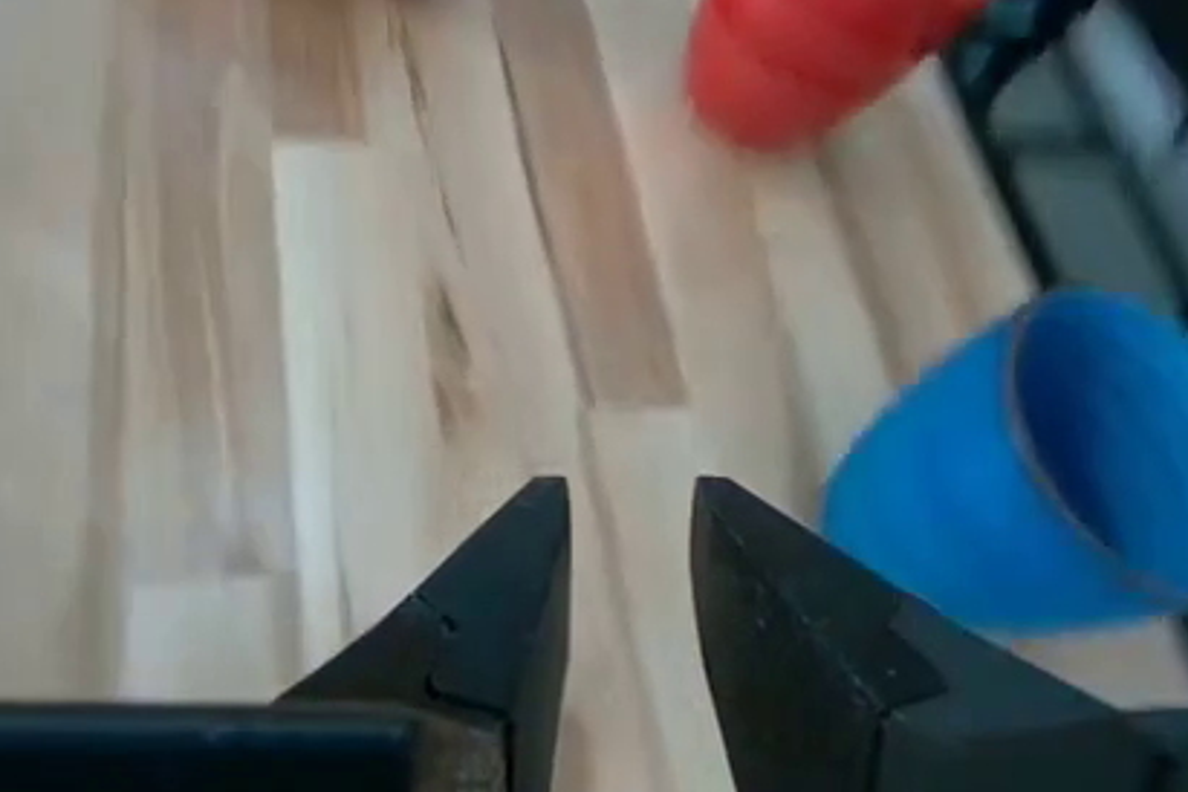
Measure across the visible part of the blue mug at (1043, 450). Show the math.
Actual span ≈ 8.3 cm
Edges: (1017, 311), (1076, 626)
Span in pixels = √((1076 − 1017)² + (626 − 311)²) = 320 px
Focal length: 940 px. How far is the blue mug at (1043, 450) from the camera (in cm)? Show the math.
Depth = focal length × actual span ÷ span in pixels = 940 × 8.3 ÷ 320 = 24.4 cm
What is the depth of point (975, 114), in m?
0.46
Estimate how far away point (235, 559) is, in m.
0.25
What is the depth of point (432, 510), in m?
0.28
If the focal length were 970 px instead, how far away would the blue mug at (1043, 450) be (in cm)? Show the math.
Depth = focal length × actual span ÷ span in pixels = 970 × 8.3 ÷ 320 = 25.2 cm
